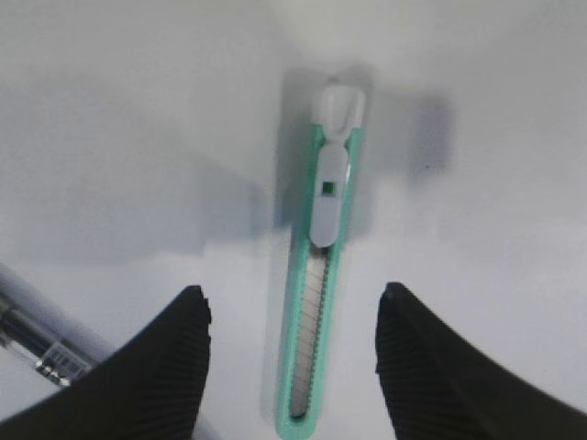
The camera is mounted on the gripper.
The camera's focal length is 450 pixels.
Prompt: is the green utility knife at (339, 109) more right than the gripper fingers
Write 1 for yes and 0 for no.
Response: 1

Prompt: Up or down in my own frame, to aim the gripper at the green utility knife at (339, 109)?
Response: Up

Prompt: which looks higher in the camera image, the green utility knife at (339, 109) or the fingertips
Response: The green utility knife at (339, 109)

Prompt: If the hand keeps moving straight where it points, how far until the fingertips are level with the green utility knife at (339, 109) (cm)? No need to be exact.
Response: Around 3 cm

